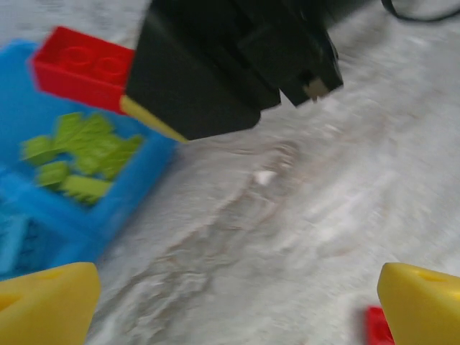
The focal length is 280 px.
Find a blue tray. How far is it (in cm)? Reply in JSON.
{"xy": [80, 230], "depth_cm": 25.3}
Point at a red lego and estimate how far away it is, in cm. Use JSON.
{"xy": [80, 67], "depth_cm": 13.7}
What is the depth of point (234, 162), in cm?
33.9
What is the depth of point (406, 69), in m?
0.370
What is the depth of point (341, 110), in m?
0.353
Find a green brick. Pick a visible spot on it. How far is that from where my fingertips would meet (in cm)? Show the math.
Where the fingertips would meet: at (237, 279), depth ≈ 9.3 cm
Green brick: at (37, 149), depth ≈ 37.1 cm
Forward = object depth - fingertip depth = 37.1 - 9.3 = 27.8 cm
Right of the fingertips ≈ -26.2 cm
Down from the fingertips ≈ -6.7 cm
Distance = √(forward² + right² + down²) = √(27.8² + (-26.2)² + (-6.7)²) = 38.8 cm
